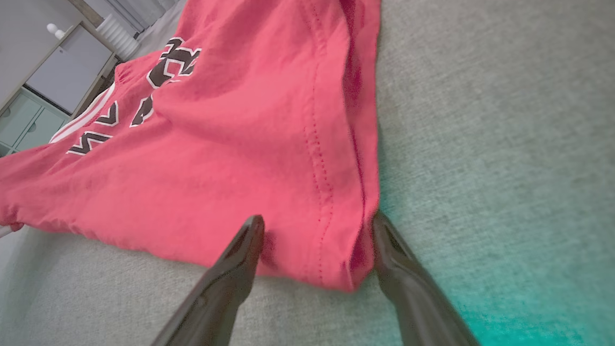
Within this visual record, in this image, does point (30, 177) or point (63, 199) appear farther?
point (30, 177)

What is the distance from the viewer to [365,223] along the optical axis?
92 mm

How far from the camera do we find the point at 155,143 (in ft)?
0.630

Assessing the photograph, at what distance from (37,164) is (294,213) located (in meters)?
0.307

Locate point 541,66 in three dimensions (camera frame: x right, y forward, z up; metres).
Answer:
(0.077, 0.087, 0.035)

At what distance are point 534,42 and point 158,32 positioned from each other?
11.334ft

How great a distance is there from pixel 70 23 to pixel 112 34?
380 mm

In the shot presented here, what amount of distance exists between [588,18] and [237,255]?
0.470 feet

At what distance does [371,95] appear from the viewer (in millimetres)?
118

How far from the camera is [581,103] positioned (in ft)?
0.246

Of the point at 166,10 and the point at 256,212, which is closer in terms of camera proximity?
the point at 256,212

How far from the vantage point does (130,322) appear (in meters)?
0.121

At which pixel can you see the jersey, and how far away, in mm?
(247, 120), 130 mm

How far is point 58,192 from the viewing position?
0.714 ft

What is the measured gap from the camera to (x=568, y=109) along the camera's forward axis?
0.248ft

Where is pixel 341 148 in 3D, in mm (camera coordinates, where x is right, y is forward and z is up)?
(13, 104, 10)

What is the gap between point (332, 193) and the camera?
10.4cm

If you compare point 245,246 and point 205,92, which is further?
point 205,92
